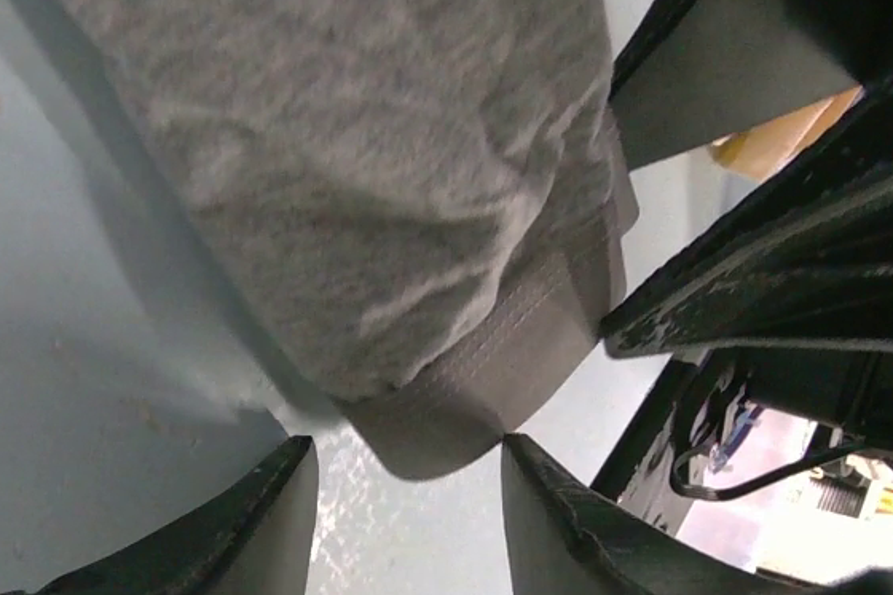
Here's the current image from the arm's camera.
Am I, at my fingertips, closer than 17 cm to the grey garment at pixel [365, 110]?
Yes
